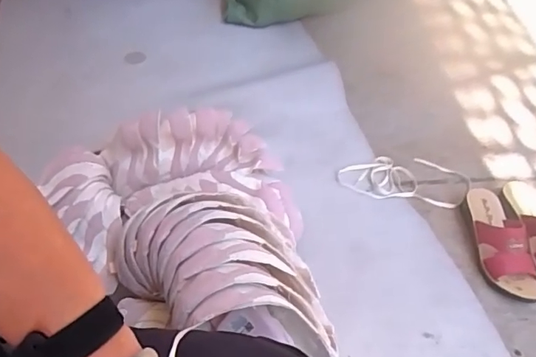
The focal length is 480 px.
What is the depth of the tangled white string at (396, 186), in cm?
97.0
